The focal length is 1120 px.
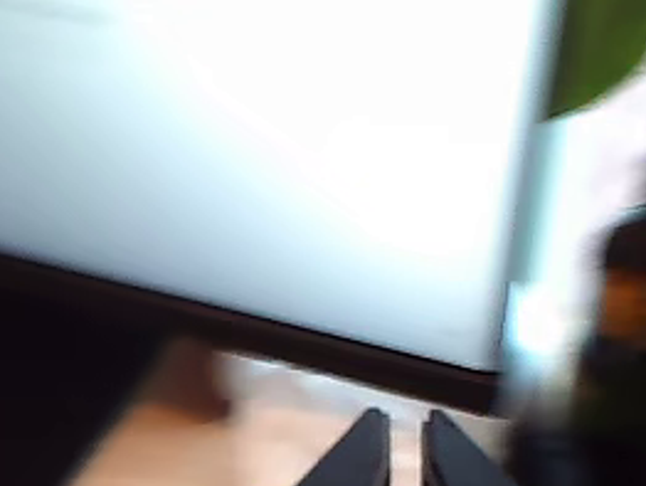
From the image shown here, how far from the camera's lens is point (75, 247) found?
16.64 inches

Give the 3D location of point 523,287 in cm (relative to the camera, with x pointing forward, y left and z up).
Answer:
(36.3, -6.6, -1.5)

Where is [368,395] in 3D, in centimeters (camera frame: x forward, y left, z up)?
(46.5, -1.9, -6.3)

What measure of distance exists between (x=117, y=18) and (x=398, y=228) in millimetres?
113

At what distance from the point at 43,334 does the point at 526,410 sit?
0.246m

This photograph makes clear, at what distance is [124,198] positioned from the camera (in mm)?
401

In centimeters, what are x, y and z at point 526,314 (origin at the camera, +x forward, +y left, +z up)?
(37.1, -6.8, -2.4)

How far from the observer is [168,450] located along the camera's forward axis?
0.526m

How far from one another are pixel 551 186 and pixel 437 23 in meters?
0.065

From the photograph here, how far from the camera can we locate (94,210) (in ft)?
1.343

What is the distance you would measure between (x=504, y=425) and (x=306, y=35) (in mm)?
229

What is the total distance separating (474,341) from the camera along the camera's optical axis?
14.95 inches

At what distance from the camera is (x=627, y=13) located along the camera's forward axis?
31.9 centimetres

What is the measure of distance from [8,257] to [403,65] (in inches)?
7.30

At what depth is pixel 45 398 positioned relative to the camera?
0.547 metres

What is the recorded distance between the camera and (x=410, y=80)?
336 millimetres

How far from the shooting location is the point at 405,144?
1.142 feet
